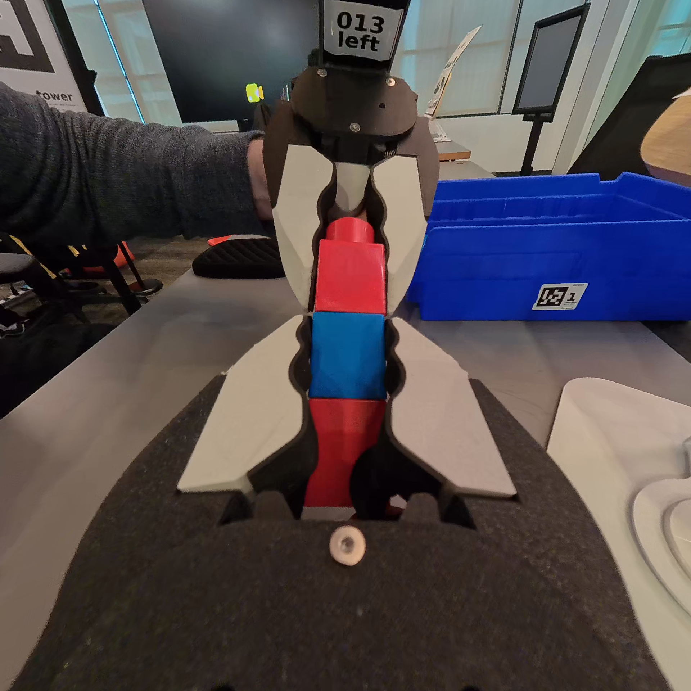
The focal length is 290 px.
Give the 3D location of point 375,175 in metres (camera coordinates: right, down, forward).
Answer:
(0.016, -0.094, 0.159)

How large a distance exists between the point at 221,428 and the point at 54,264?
1925 millimetres

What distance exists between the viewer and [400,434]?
73 millimetres

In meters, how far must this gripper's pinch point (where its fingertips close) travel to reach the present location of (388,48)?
0.16

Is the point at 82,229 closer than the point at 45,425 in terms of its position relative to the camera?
No

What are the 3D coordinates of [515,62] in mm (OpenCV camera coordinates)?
(2156, -3577, 3668)

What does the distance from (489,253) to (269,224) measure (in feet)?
0.67

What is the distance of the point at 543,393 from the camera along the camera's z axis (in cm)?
23.1

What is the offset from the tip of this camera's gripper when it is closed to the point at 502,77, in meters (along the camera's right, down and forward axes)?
(2.052, -3.478, 3.637)

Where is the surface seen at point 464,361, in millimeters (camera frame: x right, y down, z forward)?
(110, 15, 267)

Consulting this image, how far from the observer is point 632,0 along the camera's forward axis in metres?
3.02

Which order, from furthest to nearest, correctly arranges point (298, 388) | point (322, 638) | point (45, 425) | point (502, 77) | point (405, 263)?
point (502, 77), point (45, 425), point (405, 263), point (298, 388), point (322, 638)

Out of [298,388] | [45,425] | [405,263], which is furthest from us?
[45,425]

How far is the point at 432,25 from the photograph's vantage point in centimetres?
352.1

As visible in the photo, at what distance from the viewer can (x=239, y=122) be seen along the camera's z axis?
3169mm

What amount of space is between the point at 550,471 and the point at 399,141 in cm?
17.8

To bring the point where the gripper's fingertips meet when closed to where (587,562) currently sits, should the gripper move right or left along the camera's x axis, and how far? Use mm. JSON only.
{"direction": "right", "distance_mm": 42}

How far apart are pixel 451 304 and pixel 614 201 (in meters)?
0.31

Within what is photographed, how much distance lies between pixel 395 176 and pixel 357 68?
7.5cm

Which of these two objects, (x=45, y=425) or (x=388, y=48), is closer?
(x=388, y=48)

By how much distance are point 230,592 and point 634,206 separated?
53.2 cm

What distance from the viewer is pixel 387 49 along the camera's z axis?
0.533ft

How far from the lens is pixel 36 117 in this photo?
0.24 meters

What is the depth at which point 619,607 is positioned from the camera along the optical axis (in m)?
0.05

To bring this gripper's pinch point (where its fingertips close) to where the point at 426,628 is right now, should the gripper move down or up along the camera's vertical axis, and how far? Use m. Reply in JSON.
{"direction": "down", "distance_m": 0.050}

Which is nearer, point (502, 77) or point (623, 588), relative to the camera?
point (623, 588)

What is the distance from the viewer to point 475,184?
40.1cm
